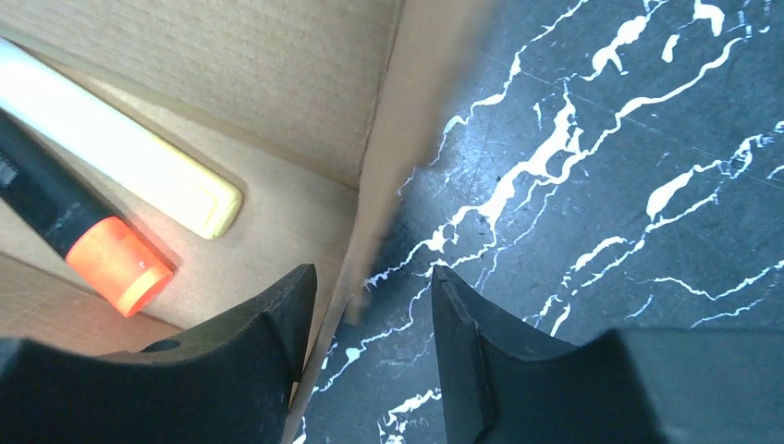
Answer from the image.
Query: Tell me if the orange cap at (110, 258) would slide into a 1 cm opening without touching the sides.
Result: No.
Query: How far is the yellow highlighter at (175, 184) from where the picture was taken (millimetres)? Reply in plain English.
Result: The yellow highlighter at (175, 184) appears at a camera distance of 165 mm.
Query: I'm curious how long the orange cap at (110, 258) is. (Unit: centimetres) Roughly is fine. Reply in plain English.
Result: The span of the orange cap at (110, 258) along its longest direction is 4 cm.
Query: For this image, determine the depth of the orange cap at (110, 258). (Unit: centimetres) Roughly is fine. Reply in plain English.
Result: The range from the camera to the orange cap at (110, 258) is 16 cm.
